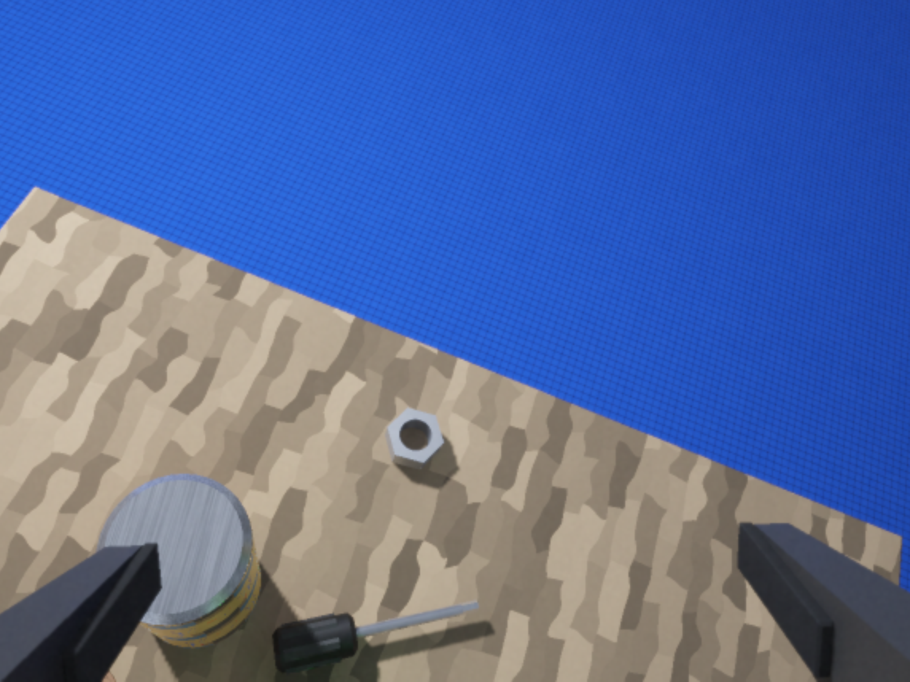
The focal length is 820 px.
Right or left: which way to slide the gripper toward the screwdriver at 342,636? Left
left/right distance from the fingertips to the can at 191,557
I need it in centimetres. 11.4 centimetres to the left
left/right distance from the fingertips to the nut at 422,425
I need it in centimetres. 1.6 centimetres to the left
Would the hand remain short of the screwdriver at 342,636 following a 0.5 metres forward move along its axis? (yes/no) No
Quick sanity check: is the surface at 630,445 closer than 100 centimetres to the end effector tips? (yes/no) Yes
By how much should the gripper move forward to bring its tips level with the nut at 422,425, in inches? 14.4 inches
